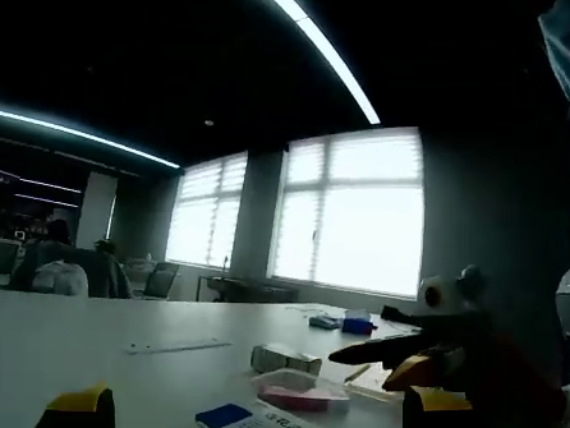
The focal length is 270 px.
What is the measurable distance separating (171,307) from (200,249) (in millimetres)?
3477

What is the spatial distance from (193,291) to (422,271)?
11.019 ft

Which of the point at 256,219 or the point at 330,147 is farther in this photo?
the point at 256,219

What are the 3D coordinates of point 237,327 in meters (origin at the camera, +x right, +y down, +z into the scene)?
(-0.158, 0.373, 0.829)

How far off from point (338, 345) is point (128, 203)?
22.017 feet

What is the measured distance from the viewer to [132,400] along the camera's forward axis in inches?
9.74

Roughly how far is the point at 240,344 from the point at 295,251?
262.6 cm

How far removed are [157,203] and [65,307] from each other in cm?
546.0

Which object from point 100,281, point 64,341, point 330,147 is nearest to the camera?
point 64,341

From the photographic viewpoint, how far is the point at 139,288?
3056 mm

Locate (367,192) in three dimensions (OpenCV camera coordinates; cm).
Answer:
(89.3, -25.8, 286.2)

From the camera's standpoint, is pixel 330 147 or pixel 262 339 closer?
pixel 262 339

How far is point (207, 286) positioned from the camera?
11.612 feet

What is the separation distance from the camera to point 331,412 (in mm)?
314

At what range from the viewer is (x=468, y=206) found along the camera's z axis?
2.121 metres

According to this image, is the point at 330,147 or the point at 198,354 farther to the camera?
the point at 330,147

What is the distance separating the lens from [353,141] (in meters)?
3.141

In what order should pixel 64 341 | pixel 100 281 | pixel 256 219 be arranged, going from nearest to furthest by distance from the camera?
pixel 64 341 < pixel 100 281 < pixel 256 219

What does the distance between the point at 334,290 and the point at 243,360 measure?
236.8cm

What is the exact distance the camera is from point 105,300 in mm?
822

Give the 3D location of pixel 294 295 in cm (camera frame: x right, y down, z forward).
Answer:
(11.3, 91.9, 296.4)

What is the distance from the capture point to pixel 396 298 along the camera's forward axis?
230.7 centimetres

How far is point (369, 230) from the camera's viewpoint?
2.731 metres
